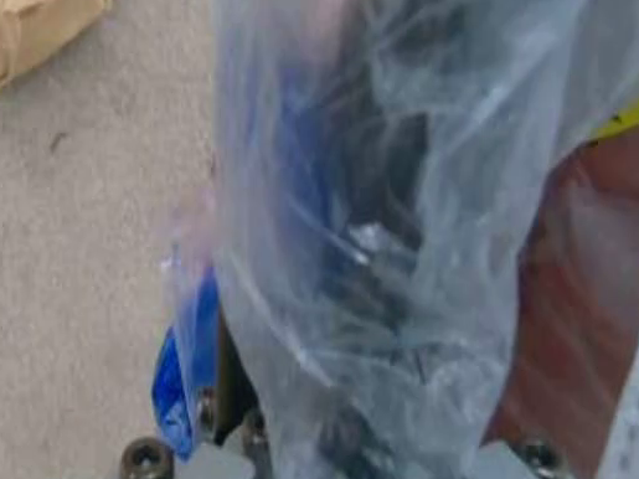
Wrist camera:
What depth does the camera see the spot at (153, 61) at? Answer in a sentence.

I'd say 16.6 in.

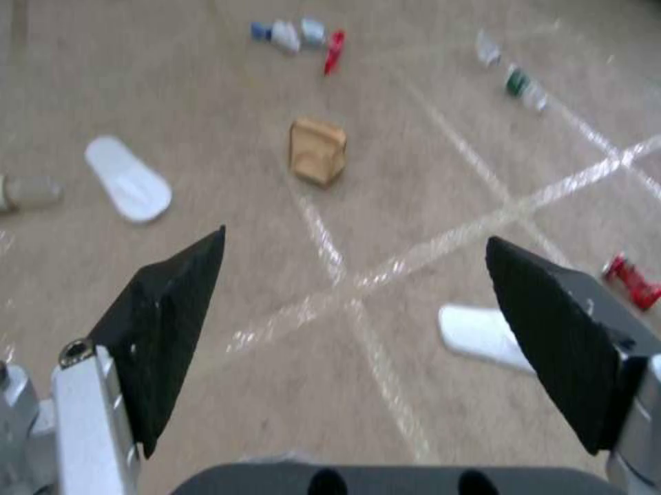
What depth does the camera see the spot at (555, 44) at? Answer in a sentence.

I'd say 61.7 in.

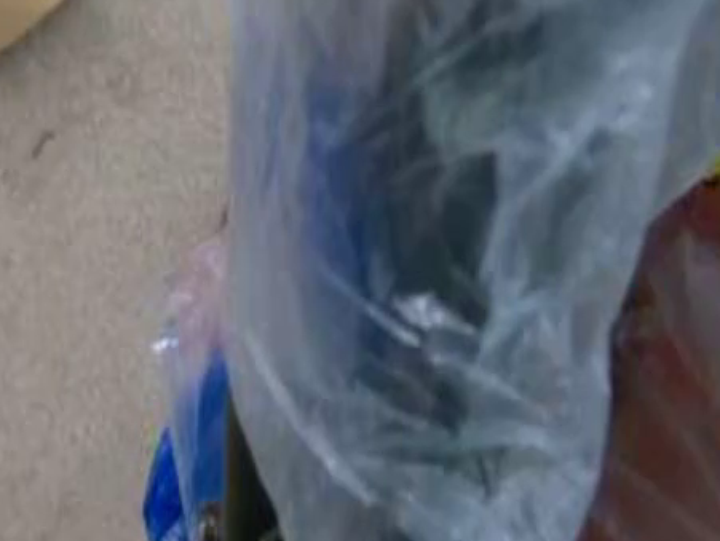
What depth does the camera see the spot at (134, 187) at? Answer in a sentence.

I'd say 16.2 in.

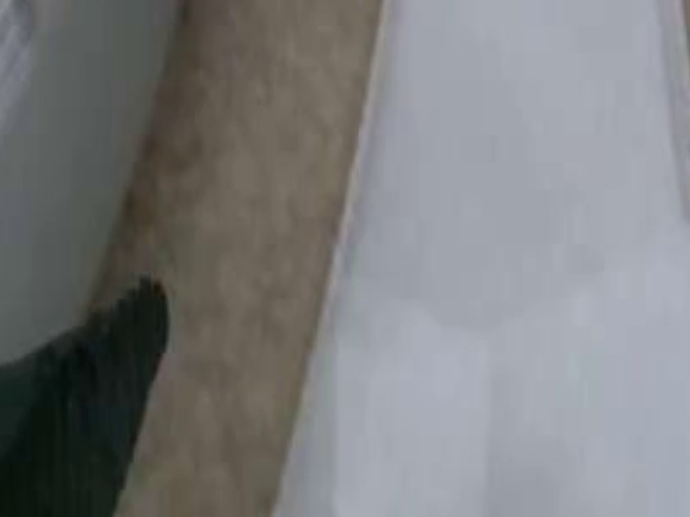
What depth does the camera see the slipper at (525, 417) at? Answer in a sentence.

I'd say 6.5 in.

